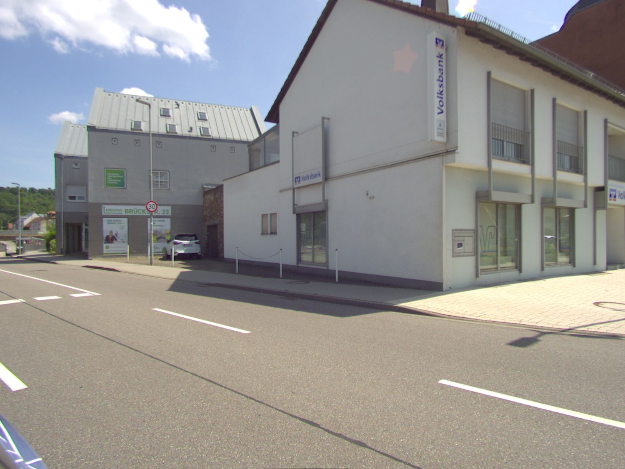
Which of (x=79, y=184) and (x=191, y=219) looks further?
(x=79, y=184)

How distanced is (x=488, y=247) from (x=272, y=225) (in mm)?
9325

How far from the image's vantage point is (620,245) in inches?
638

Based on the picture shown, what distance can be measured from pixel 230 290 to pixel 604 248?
543 inches

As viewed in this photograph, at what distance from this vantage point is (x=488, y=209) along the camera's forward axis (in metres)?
11.5

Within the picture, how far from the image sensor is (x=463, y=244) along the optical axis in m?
9.84

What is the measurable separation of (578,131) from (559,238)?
3599 millimetres

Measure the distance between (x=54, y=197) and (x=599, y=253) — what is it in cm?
3835

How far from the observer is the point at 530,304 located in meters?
8.02

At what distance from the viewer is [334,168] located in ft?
44.0

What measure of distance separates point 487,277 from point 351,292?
368 centimetres

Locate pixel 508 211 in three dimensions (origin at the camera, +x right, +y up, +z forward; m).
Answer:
(5.87, 0.66, 11.68)

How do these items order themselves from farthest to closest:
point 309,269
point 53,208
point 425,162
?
1. point 53,208
2. point 309,269
3. point 425,162

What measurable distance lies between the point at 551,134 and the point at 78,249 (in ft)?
145

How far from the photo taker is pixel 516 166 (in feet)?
34.9

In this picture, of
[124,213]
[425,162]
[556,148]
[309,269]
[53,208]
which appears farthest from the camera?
[53,208]

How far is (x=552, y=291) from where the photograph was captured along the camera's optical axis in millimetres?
9487

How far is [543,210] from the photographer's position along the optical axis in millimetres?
12080

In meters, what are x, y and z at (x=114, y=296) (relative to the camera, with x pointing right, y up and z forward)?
(-5.16, -1.56, 10.14)

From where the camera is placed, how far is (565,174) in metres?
12.2

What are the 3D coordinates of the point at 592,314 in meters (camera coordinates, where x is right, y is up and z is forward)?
(5.06, -1.40, 7.06)

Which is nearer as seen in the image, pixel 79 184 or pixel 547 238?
pixel 547 238
